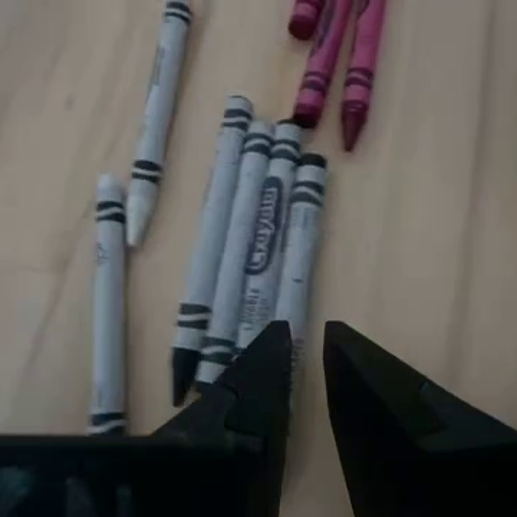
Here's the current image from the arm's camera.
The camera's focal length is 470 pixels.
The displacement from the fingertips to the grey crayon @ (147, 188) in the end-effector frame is 1.9 inches left, 1.1 inches up and 1.6 inches forward.
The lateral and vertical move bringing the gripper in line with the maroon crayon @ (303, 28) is 0.0 inches left and 3.0 inches up.
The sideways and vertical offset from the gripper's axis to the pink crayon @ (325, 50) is 0.2 inches right and 2.7 inches up.
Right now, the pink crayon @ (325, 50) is 3.6 inches from the gripper tips.
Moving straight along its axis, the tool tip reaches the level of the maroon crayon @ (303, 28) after 2.7 inches.
